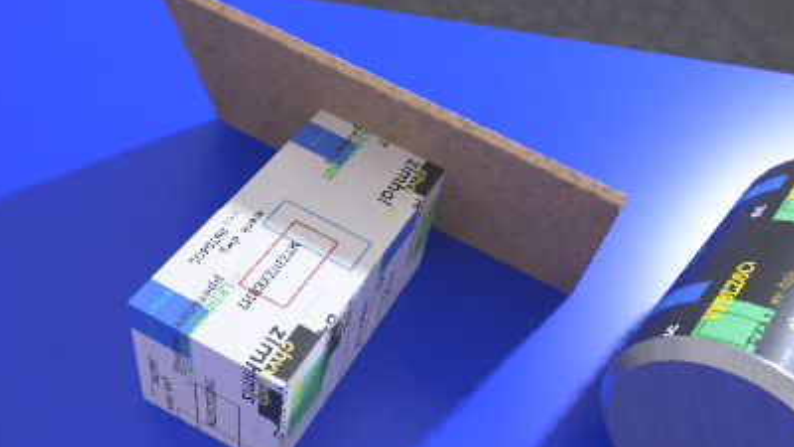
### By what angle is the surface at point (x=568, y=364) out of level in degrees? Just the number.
0

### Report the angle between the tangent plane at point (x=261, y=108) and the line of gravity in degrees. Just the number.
21

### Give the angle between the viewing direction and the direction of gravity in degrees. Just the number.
42

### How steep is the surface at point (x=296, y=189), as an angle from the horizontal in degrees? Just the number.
0

